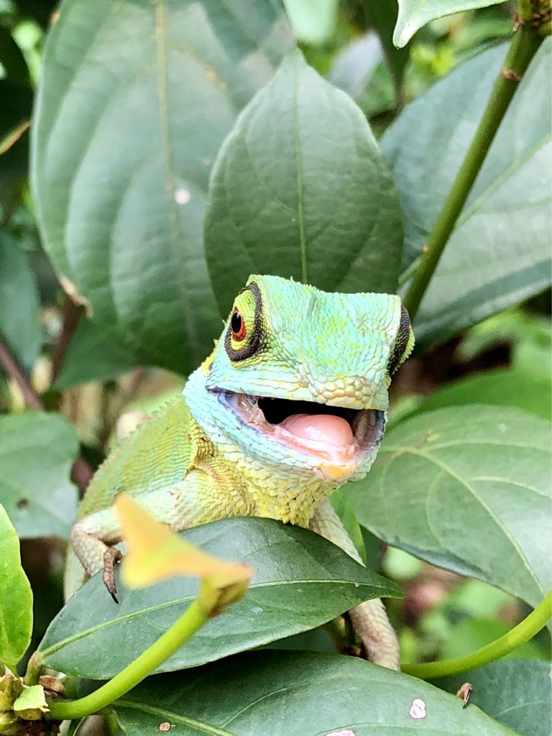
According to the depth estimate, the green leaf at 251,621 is 0.135m from the camera.
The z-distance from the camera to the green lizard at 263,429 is 0.154m.
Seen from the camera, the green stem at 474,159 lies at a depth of 0.164m.
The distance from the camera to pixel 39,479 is 0.187m.
